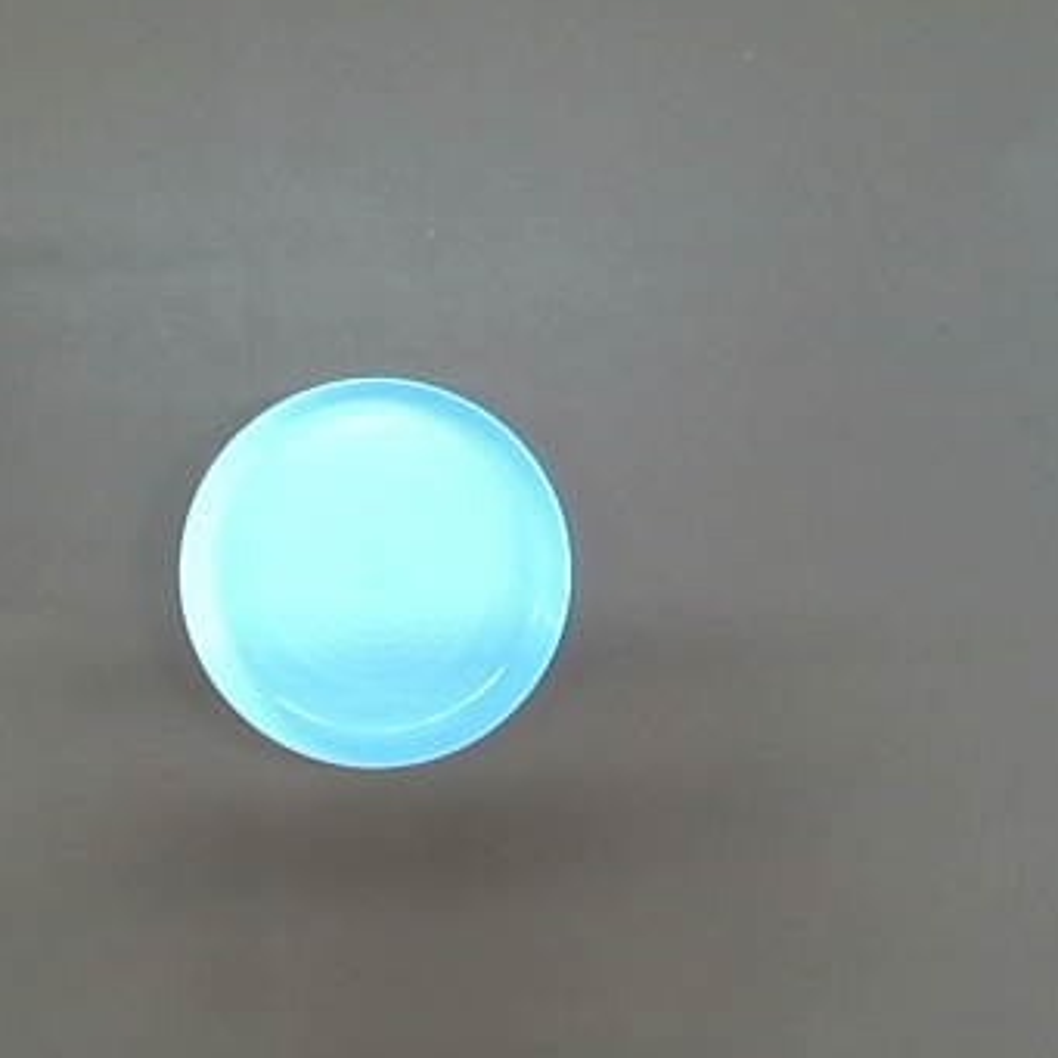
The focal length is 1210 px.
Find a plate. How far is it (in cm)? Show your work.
Pixel: (373, 556)
Edge pixels: (181, 573), (569, 573)
Apparent size = 569 - 181 = 388 px
Actual size ≈ 18.4 cm
Depth = focal length × actual size / apparent size = 1210 × 18.4 / 388 = 57.4 cm
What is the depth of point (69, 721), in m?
0.594
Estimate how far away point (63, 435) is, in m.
0.568
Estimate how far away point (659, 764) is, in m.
0.606
